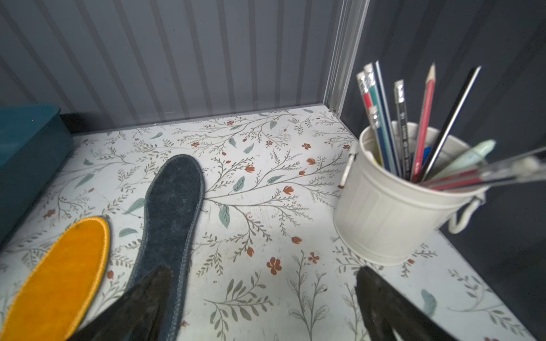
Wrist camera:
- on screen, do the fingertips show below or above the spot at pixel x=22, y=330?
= above
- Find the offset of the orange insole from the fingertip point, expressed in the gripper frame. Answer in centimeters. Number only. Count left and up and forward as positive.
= (21.0, -10.7, 4.9)
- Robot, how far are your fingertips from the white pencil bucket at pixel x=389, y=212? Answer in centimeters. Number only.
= 13.2
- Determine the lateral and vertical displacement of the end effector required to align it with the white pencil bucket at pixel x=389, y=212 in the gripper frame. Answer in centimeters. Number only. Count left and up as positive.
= (-10.9, -2.0)
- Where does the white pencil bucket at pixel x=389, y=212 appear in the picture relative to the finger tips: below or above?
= above
